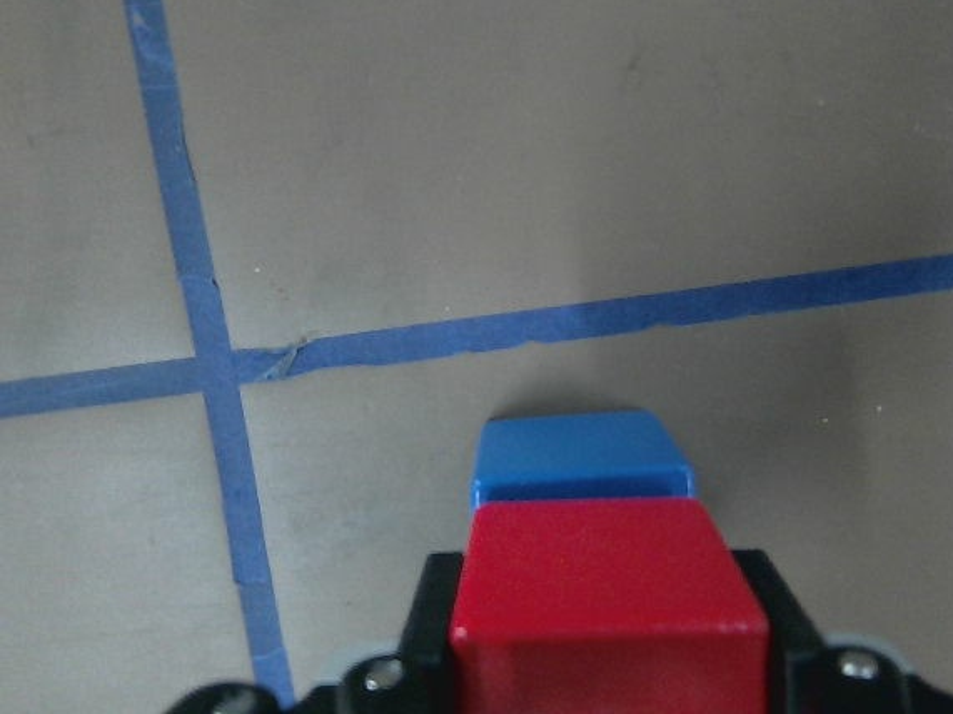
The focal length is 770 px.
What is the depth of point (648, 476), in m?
0.169
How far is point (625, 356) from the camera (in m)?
0.216
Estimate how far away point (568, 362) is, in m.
0.216
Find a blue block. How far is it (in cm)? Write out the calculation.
Location: (581, 456)
Edges: (474, 466), (679, 451)
Apparent span = √((679 − 474)² + (466 − 451)²) = 206 px
Real span ≈ 4.8 cm
Depth = focal length × real span / apparent span = 770 × 4.8 / 206 = 17.9 cm
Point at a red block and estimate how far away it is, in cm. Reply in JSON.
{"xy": [601, 598], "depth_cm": 12.3}
